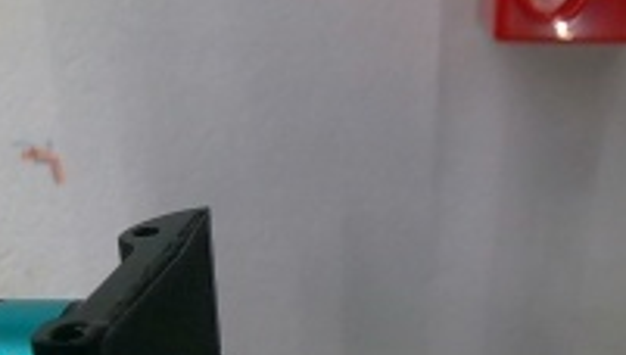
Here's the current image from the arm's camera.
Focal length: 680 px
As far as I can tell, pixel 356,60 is 0.14 meters from the camera.
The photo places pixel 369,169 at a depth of 0.15 meters.
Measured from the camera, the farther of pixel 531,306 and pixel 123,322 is pixel 531,306.
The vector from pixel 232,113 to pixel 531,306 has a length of 0.08 meters.
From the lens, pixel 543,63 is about 0.13 meters away.
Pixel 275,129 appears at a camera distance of 0.15 meters.
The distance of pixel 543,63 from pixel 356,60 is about 0.04 meters.
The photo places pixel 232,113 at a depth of 0.15 meters.
